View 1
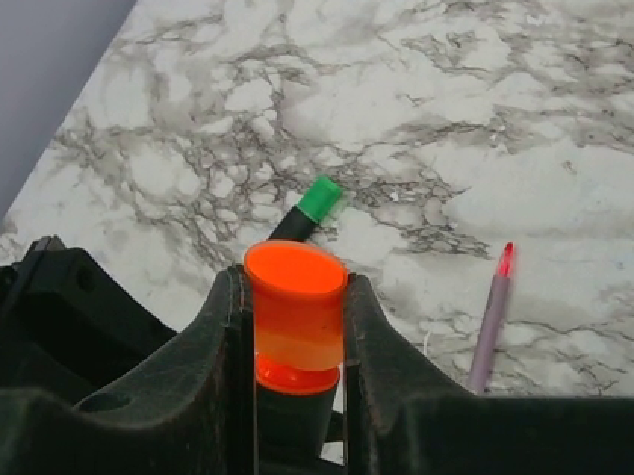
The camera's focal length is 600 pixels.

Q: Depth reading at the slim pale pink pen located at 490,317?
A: ~386mm
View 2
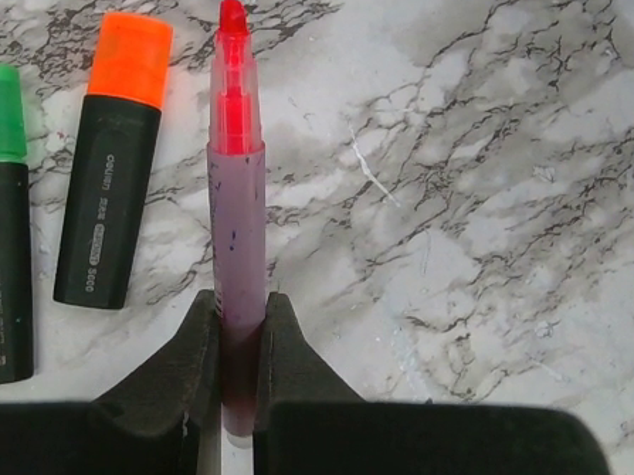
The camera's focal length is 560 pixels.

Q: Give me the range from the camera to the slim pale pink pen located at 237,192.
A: ~102mm
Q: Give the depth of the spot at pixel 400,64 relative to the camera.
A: ~241mm
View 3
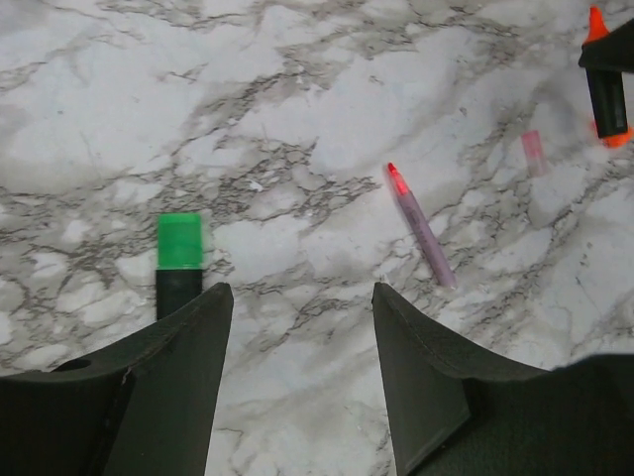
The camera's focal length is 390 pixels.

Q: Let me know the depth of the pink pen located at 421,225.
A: ~287mm
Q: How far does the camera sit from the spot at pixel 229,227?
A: ~257mm
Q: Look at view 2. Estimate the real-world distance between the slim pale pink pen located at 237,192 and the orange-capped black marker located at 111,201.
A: ~102mm
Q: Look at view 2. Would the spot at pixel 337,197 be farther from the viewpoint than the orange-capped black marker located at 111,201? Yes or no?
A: yes
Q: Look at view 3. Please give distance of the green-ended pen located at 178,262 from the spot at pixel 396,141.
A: ~182mm
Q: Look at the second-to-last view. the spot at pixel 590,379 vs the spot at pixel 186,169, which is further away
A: the spot at pixel 590,379
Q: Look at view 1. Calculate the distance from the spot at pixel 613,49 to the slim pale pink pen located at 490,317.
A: ~220mm
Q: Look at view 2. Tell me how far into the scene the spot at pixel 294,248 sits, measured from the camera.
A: ~219mm
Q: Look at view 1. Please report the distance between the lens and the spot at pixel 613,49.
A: ~423mm
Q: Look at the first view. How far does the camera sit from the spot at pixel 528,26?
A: ~464mm
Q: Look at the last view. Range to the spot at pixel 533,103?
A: ~345mm
